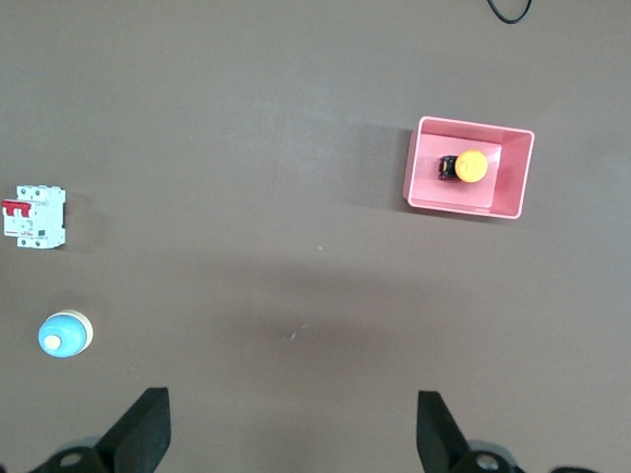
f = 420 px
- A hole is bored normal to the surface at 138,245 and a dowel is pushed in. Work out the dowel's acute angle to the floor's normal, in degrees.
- 0°.
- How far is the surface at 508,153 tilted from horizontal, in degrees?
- 83°.
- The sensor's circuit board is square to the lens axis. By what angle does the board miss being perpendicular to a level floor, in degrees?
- 83°.
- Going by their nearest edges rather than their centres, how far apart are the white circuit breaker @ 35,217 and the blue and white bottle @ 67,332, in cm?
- 9.0 cm.
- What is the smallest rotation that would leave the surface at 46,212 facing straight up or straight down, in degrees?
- 83°.
